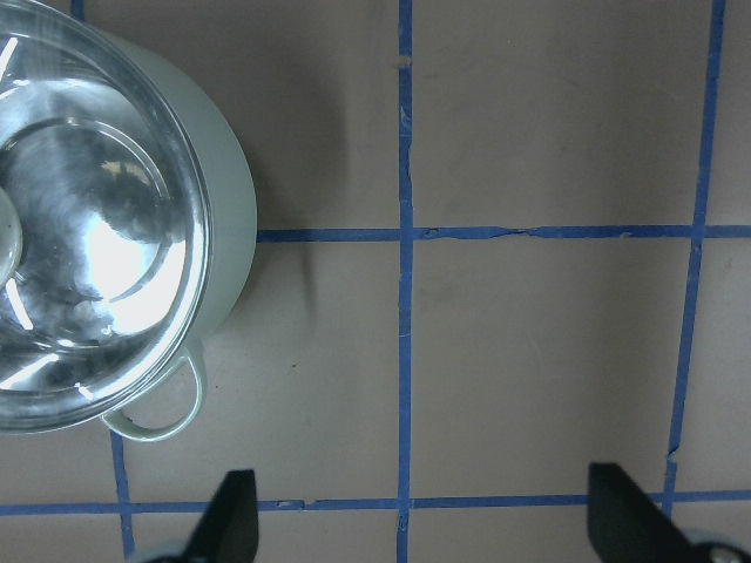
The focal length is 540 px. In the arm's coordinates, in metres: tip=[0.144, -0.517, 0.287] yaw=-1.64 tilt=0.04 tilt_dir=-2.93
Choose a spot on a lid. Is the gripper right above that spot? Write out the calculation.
Lid: pixel (102, 184)
Spot straight below the gripper: (389, 306)
Gap right in the image ~ -0.201 m
Gap up in the image ~ 0.099 m
Image right, in the arm's axes = (cos(yaw), sin(yaw)) = (cos(-1.64), sin(-1.64)) = (-0.069, -0.998)
Image up, in the arm's axes = (-sin(yaw), cos(yaw)) = (0.998, -0.069)
Move = gap right * image right + gap up * image up = -0.201 * (-0.069, -0.998) + 0.099 * (0.998, -0.069) = (0.113, 0.194) m
New position = tip + move = (0.144, -0.517) + (0.113, 0.194) = (0.257, -0.323) m
Length of the move = sqrt(0.113**2 + 0.194**2) = 0.225 m
Lined up (within 0.02 m)? 0.225 >= 0.02, so no
